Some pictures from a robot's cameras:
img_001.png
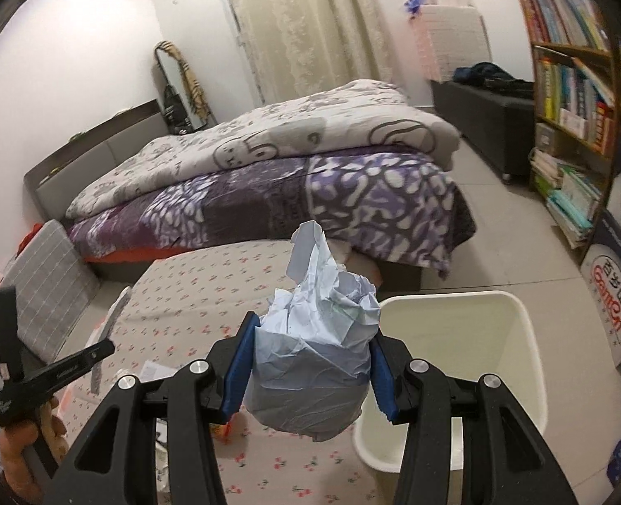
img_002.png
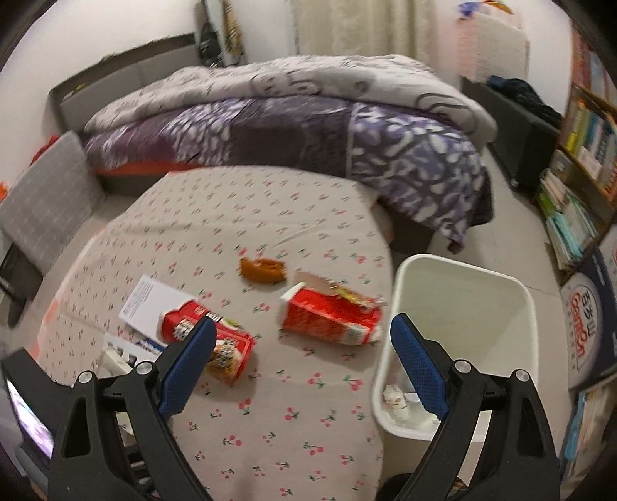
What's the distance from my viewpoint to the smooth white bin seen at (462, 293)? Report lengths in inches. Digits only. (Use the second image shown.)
11.5

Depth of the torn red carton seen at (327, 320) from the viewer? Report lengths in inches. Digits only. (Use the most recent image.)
8.0

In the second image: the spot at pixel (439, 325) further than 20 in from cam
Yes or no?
no

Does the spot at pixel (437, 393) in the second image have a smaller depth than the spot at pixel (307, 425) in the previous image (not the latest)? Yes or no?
yes

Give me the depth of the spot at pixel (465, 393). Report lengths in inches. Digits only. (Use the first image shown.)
2.5

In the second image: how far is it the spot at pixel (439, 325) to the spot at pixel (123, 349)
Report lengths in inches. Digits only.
18.3

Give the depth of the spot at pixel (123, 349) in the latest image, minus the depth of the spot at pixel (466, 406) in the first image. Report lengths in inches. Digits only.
5.7

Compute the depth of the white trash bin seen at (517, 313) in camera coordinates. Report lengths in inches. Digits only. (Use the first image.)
10.0

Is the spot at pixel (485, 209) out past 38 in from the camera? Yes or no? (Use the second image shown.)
no

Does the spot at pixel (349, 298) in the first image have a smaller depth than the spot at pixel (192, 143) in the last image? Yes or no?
yes

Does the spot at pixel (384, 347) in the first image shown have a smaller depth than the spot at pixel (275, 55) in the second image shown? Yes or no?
yes

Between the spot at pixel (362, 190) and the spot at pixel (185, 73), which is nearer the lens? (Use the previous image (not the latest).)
spot at pixel (362, 190)

